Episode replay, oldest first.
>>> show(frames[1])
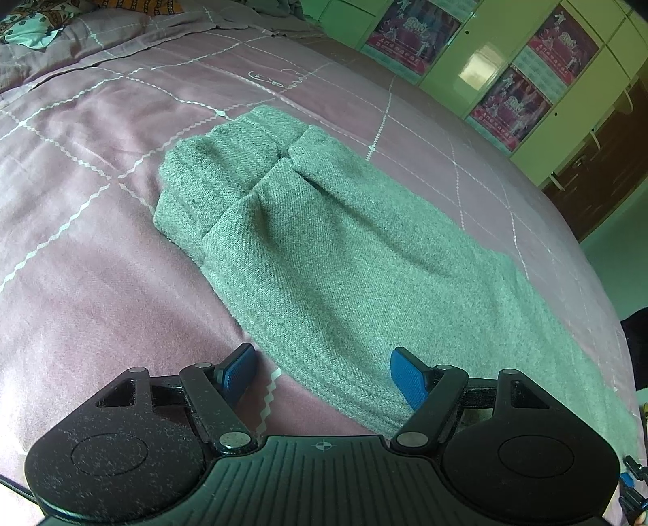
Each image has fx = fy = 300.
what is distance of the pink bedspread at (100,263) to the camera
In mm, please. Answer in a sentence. The pink bedspread at (100,263) has a depth from the camera of 125 mm.
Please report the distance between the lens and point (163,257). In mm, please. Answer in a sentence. The depth of point (163,257) is 145 mm.
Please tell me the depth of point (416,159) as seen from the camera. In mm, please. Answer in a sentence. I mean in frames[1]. The camera sees point (416,159) at a depth of 407 mm.
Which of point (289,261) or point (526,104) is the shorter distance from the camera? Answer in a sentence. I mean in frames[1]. When point (289,261) and point (526,104) are compared by distance to the camera, the closer is point (289,261).
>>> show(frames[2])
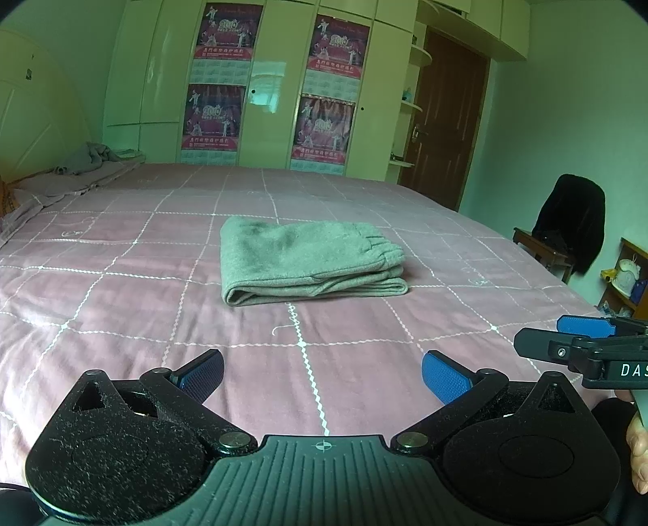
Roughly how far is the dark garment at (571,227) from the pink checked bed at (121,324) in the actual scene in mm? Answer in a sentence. The segment joining the dark garment at (571,227) and the pink checked bed at (121,324) has a length of 2451 mm.
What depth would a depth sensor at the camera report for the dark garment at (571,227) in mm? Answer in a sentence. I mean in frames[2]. The distance between the lens and the dark garment at (571,227) is 1608 mm.
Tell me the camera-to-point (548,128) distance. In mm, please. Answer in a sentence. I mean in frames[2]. The distance from the camera to point (548,128) is 1783 mm.
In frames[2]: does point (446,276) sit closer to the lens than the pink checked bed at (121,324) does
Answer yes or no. No.
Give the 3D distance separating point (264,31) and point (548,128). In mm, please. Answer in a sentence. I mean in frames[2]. The distance of point (264,31) from point (548,128) is about 2306 mm.
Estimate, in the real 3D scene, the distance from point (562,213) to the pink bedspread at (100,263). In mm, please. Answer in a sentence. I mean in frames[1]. The straight-line distance between point (562,213) and the pink bedspread at (100,263) is 3030 mm.
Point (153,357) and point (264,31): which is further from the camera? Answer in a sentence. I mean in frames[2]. Between point (153,357) and point (264,31), the one lying at greater depth is point (264,31).
